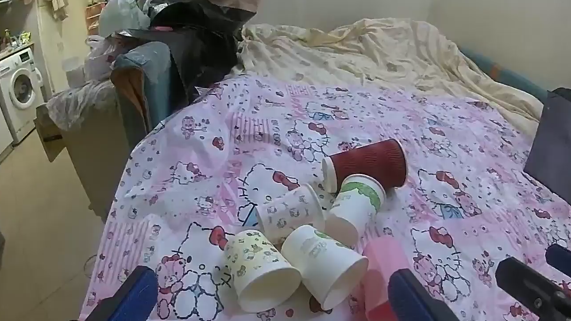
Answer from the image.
In camera coordinates, the rumpled cream duvet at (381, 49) has a depth of 1218 millimeters.
In camera coordinates, the small cartoon cup at (293, 213) has a depth of 324 millimeters.
In camera coordinates, the cream patterned cup at (257, 275) has a depth of 248 millimeters.
Physically, the cream patterned cup at (257, 275) is about 90 millimeters in length.
